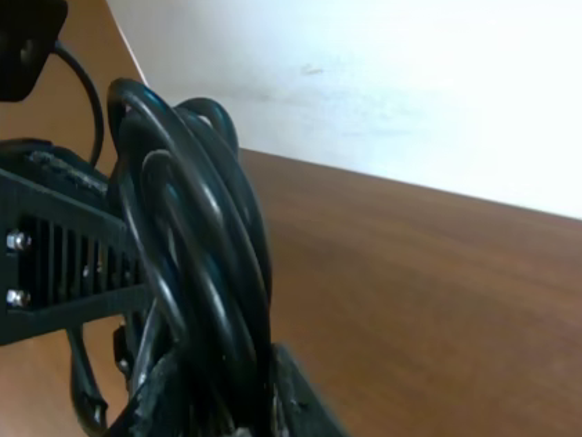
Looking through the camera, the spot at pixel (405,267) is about 21.9 inches away.
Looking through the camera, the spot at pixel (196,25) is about 30.7 inches away.
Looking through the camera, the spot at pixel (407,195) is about 26.1 inches away.
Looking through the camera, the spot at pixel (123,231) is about 5.7 inches away.
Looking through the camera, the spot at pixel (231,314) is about 3.5 inches away.
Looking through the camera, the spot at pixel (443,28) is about 20.2 inches away.
